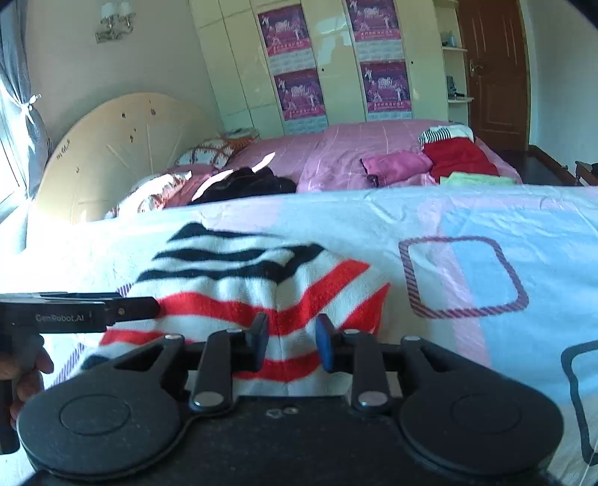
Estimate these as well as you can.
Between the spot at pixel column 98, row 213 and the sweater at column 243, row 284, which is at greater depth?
The spot at pixel column 98, row 213
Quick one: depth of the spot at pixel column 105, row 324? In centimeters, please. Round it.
16 centimeters
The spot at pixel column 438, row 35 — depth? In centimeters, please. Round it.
152 centimeters
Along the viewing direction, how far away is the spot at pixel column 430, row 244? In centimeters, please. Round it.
27 centimeters
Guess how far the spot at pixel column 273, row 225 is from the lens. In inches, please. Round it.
14 inches
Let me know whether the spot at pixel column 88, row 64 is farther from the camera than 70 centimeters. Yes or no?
Yes
